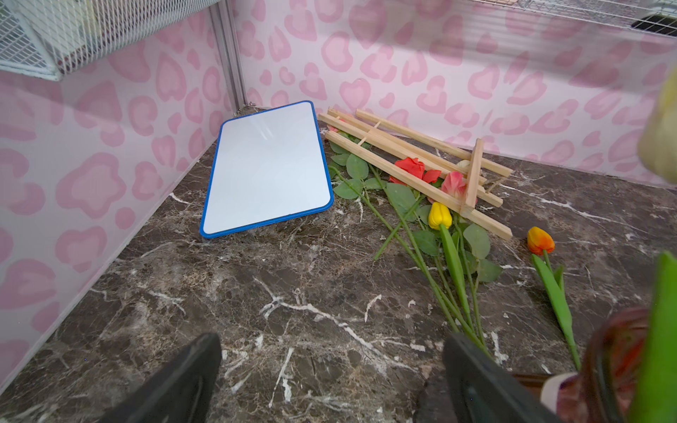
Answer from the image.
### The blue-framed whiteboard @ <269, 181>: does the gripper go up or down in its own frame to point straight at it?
down

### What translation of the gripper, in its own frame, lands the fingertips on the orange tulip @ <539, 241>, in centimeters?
33 centimeters right, 12 centimeters down, 25 centimeters forward

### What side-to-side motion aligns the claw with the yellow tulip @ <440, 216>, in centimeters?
18 centimeters right

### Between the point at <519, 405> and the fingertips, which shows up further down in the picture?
the point at <519, 405>

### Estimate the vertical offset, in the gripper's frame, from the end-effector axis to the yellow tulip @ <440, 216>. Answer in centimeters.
9 centimeters down

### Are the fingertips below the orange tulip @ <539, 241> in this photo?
yep

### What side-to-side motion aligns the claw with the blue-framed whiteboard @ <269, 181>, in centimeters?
10 centimeters left

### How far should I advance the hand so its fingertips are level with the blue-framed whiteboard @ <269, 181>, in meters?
0.32 meters

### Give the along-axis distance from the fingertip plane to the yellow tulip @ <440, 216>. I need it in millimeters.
272 millimeters

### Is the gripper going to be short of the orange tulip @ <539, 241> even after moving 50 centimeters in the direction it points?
nope

